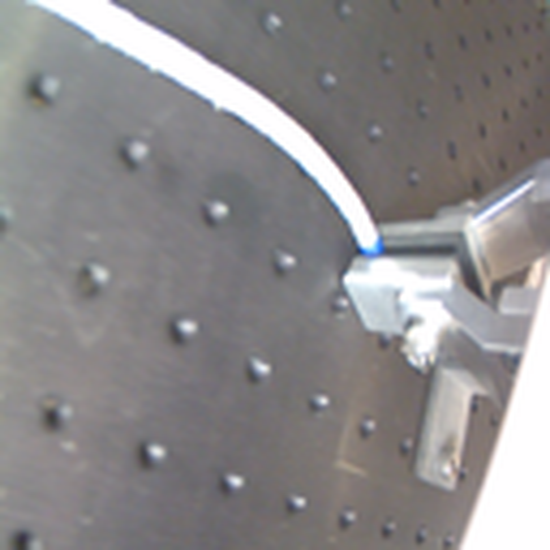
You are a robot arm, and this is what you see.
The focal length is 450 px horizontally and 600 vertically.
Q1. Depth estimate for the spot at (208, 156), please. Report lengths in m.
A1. 0.116 m.

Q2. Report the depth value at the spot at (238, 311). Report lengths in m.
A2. 0.121 m.

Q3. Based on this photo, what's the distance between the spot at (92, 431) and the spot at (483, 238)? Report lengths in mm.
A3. 111 mm.

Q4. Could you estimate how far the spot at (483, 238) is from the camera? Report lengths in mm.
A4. 121 mm.

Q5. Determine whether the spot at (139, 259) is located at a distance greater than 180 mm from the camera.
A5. No.

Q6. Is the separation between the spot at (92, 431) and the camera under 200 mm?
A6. Yes.

